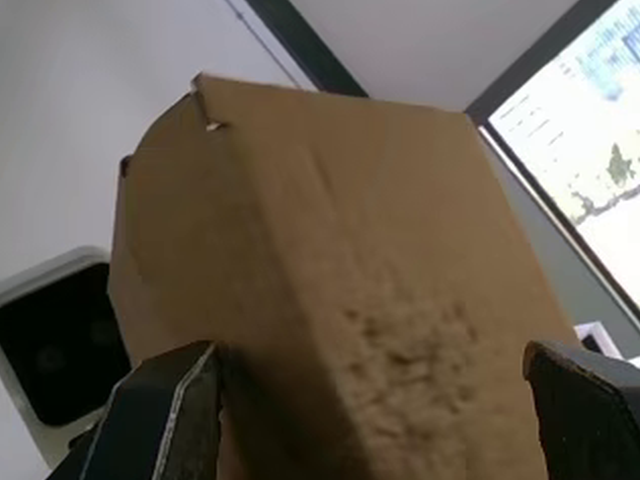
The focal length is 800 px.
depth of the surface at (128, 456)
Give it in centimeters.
around 6.9 cm
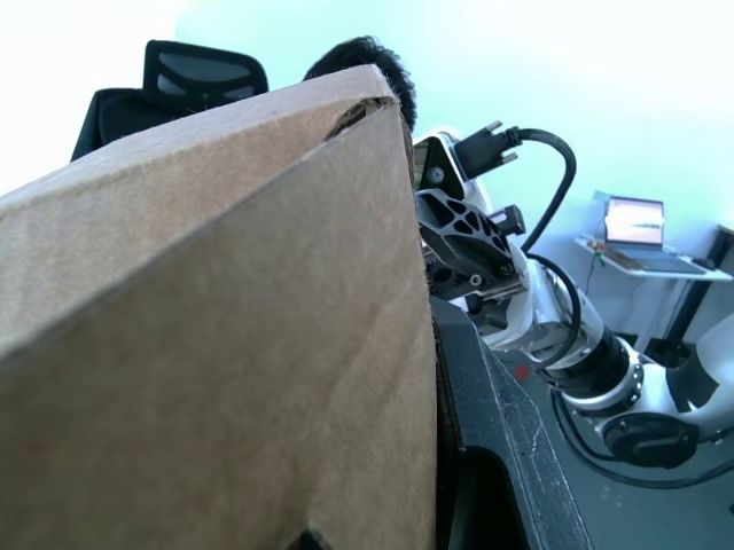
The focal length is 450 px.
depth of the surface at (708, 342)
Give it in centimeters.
around 34.6 cm
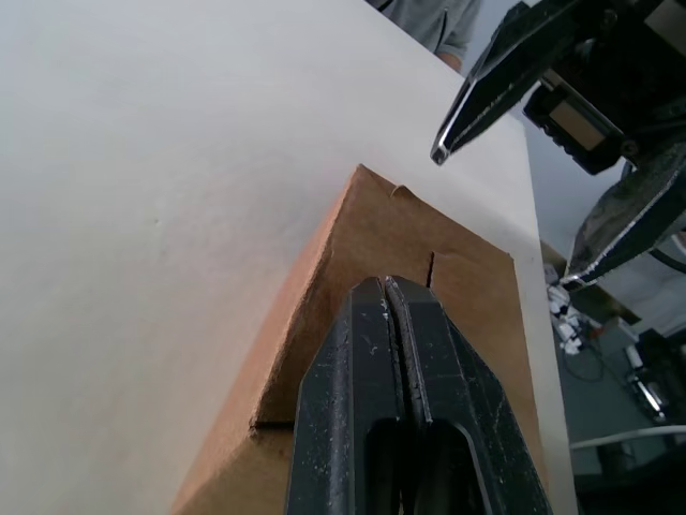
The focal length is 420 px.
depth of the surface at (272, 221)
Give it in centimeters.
around 19.3 cm
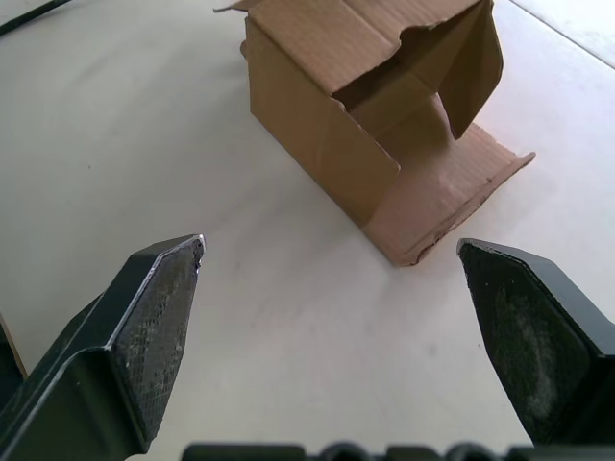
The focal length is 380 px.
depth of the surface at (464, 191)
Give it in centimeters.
around 21.4 cm
